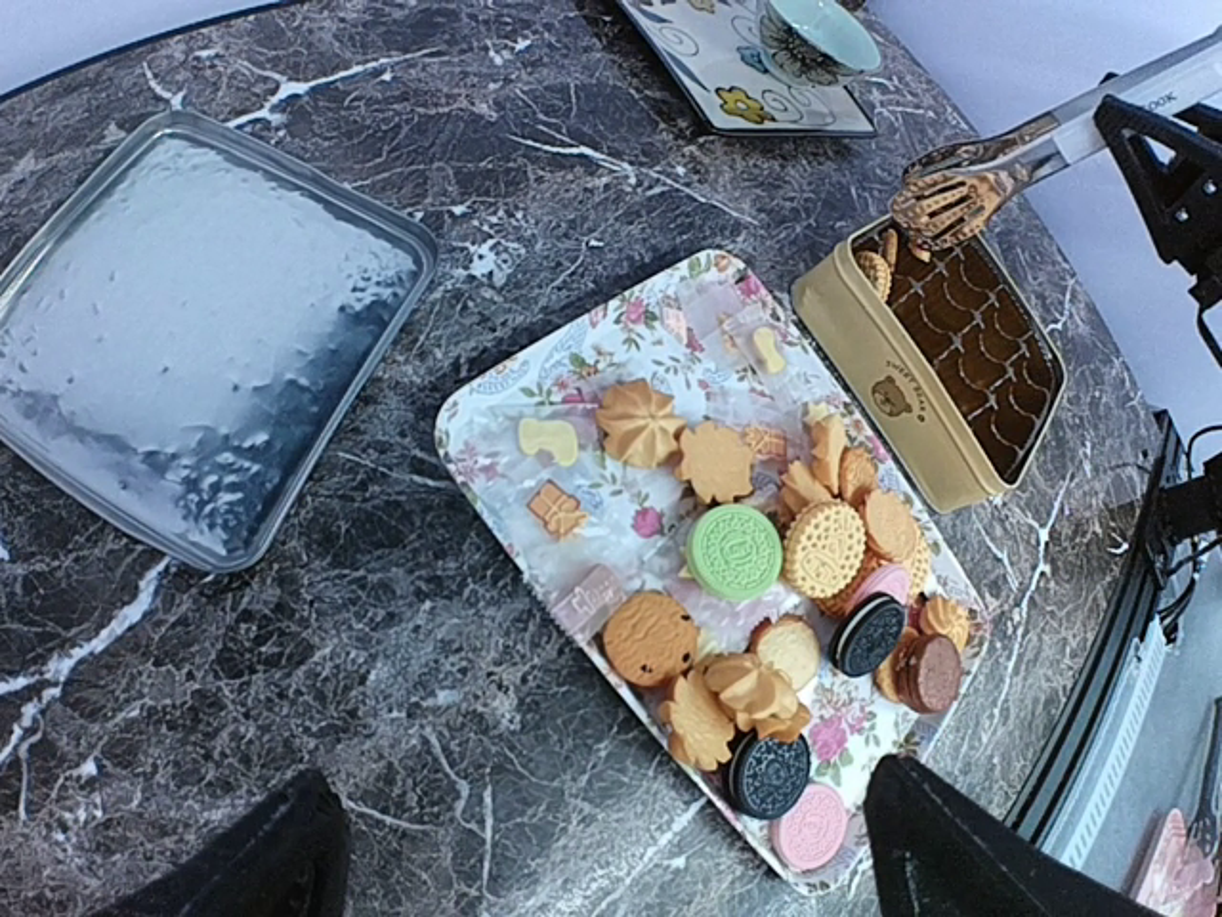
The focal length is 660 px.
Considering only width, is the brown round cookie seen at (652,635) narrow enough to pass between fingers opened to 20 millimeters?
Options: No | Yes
No
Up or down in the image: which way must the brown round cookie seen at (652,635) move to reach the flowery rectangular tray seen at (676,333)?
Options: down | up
up
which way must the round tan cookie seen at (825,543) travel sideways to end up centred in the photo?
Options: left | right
left
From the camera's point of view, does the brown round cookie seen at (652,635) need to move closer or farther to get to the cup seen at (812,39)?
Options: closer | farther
farther
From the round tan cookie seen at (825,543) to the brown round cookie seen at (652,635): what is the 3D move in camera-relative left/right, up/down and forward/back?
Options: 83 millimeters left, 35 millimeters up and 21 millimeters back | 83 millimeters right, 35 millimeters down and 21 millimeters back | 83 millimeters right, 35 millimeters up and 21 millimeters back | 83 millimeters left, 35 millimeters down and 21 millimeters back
83 millimeters left, 35 millimeters down and 21 millimeters back
